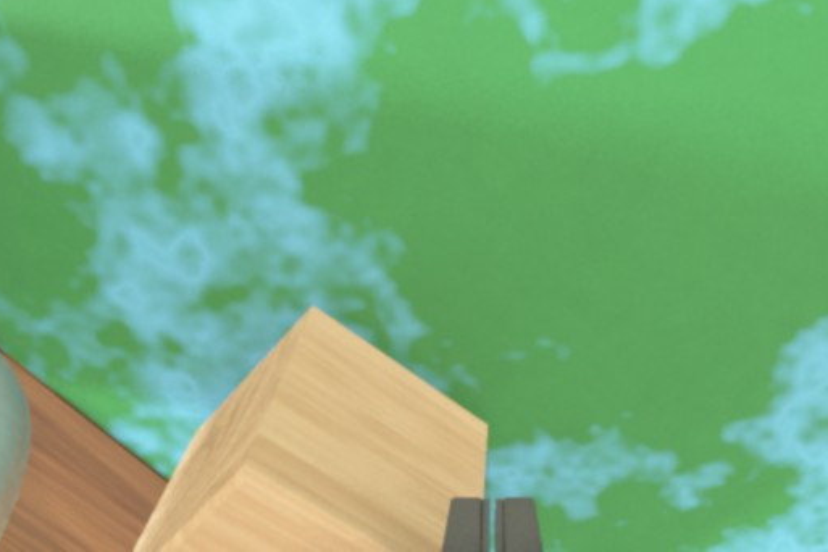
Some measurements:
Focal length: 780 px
the block located at (322, 457) height off gripper centerline, wrist view	Up 0.8 centimetres.
the spot at pixel (313, 58) forward distance from tips along the tool axis	3.8 centimetres.
the block located at (322, 457) left or right of hand	Left.
side offset from the gripper to the spot at pixel (313, 58)	Left 2.7 centimetres.
shift to point the jaws at the spot at pixel (598, 84)	Right 1.6 centimetres / up 5.5 centimetres.
the block located at (322, 457) forward distance from tips along the tool axis	0.7 centimetres.
axial distance tip to the spot at pixel (598, 84)	3.6 centimetres.
